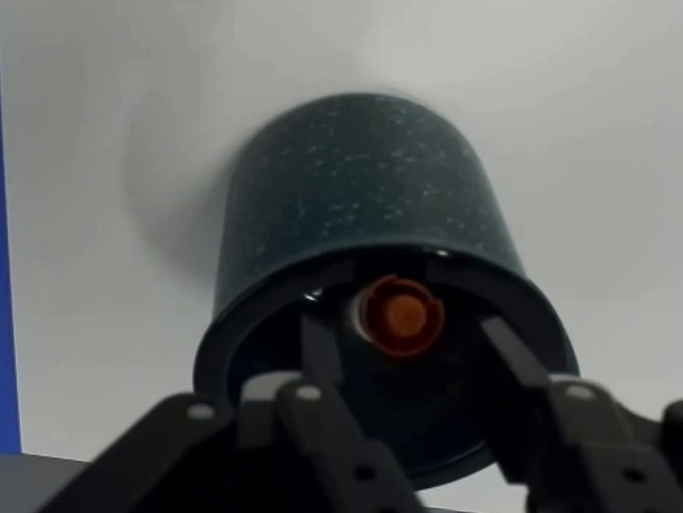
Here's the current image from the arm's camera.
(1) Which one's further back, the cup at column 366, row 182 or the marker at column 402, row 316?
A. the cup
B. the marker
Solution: A. the cup
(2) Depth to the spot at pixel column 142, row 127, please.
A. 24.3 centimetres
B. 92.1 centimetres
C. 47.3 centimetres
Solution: A. 24.3 centimetres
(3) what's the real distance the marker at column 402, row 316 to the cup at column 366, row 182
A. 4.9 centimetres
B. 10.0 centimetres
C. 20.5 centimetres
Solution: A. 4.9 centimetres
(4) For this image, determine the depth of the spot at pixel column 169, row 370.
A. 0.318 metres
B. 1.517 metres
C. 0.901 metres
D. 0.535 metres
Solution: A. 0.318 metres
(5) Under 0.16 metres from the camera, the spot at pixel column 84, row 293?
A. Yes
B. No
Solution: B. No
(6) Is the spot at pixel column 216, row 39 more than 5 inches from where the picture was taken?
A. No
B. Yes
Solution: B. Yes
